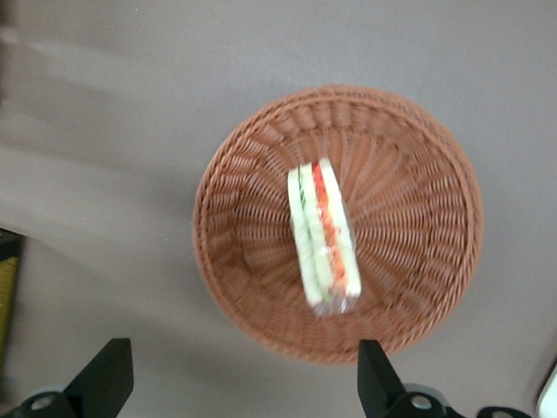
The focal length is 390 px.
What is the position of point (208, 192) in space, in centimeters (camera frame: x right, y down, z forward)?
(-7.1, -1.7, 38.9)

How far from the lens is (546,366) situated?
46.5cm

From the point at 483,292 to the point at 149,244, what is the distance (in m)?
0.403

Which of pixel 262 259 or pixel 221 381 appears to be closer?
pixel 262 259

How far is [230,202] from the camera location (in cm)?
42.5

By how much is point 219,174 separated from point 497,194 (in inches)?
12.13

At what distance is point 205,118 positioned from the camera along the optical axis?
0.433 meters

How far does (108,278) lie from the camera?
1.555 feet

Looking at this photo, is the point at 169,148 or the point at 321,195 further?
the point at 169,148

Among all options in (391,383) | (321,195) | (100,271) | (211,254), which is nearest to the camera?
(391,383)

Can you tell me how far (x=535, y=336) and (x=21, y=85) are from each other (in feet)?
2.199

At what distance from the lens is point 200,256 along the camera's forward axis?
40.4cm

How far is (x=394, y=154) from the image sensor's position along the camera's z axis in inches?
16.37

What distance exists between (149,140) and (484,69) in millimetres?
371

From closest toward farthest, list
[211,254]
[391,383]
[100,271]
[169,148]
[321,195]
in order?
1. [391,383]
2. [321,195]
3. [211,254]
4. [169,148]
5. [100,271]

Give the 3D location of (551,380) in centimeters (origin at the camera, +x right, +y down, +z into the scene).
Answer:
(33.2, 20.9, 46.1)

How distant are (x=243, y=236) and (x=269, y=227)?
3.2 cm

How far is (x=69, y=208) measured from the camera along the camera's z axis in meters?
0.460

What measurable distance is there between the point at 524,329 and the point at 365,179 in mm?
272

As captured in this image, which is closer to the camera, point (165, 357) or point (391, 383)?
point (391, 383)

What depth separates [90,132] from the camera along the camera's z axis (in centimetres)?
44.2

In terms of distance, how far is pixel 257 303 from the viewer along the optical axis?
0.438 metres

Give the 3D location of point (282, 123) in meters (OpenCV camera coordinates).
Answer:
(0.004, -0.086, 0.390)
